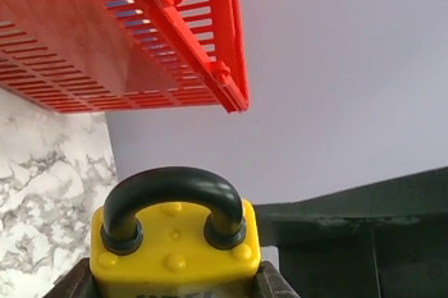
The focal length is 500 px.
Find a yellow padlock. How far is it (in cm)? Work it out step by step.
Position in the image: (176, 242)
Edges: (91, 250), (259, 250)
Apparent span = 259 - 91 = 168 px
Physical span ≈ 4.3 cm
Distance = focal length · physical span / apparent span = 500 · 4.3 / 168 = 12.8 cm
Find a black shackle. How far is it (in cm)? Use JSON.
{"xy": [167, 184], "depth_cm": 10.6}
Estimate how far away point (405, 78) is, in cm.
70.7
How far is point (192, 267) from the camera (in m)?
0.13
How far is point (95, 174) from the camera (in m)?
0.72
